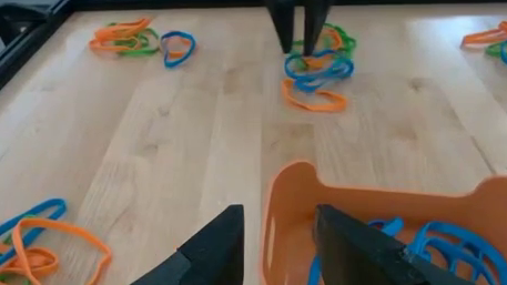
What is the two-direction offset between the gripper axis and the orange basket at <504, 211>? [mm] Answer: right 143 mm and down 44 mm
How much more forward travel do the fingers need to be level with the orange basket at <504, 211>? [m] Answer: ~0.095 m
